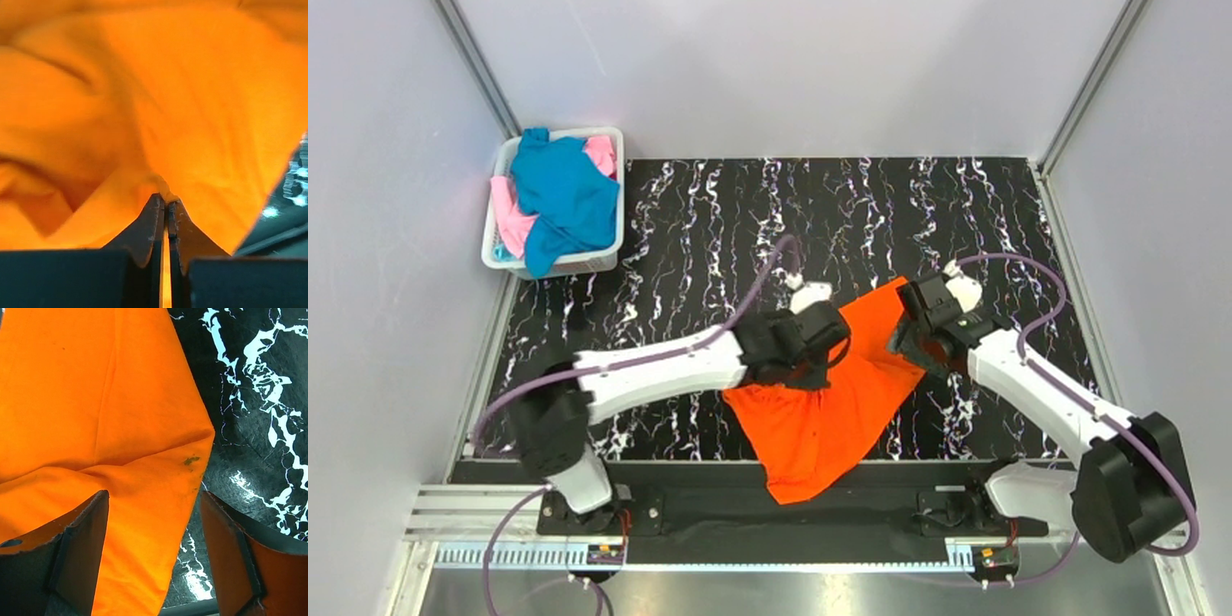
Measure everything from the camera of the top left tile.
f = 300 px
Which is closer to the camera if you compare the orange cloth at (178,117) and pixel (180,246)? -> Pixel (180,246)
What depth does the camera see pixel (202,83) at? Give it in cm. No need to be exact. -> Approximately 20 cm
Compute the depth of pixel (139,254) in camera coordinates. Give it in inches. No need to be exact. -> Approximately 3 in
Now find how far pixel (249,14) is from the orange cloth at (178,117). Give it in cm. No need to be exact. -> Approximately 8 cm
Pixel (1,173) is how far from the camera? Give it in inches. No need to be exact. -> Approximately 7 in
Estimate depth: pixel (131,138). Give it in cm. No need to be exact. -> Approximately 20 cm
